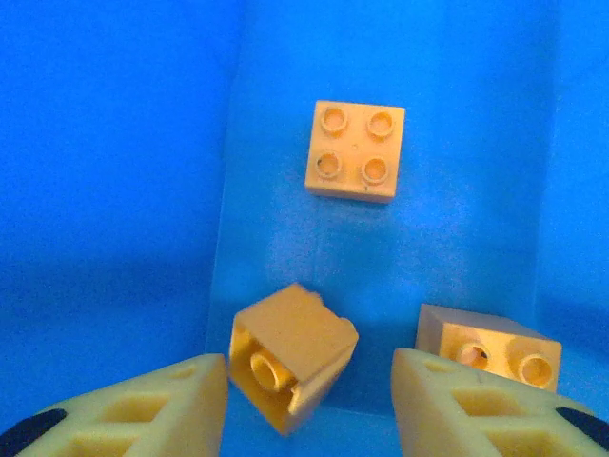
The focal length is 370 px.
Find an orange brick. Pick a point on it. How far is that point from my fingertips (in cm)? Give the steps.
Where the fingertips would meet: at (309, 369), depth: about 9.3 cm
Orange brick: at (356, 138), depth: about 13.1 cm
Forward = object depth - fingertip depth = 13.1 - 9.3 = 3.8 cm
Right of the fingertips: about 1.7 cm
Down from the fingertips: about -6.7 cm
Total distance = sqrt(forward^2 + right^2 + down^2) = sqrt(3.8^2 + 1.7^2 + (-6.7)^2) = 7.9 cm
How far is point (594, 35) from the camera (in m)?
0.127
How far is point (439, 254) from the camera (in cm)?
14.2
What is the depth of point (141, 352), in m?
0.115
